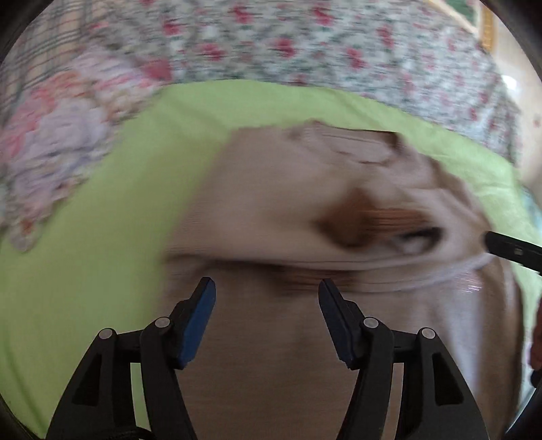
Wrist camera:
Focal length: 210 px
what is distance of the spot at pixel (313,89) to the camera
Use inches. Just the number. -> 13.8
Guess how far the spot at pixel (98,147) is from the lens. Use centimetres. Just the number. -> 25.0
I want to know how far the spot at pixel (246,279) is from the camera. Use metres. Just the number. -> 0.170
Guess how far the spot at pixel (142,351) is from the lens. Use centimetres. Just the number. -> 5.4
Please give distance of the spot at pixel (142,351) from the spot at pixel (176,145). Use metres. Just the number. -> 0.281
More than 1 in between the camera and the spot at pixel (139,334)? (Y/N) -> Y.
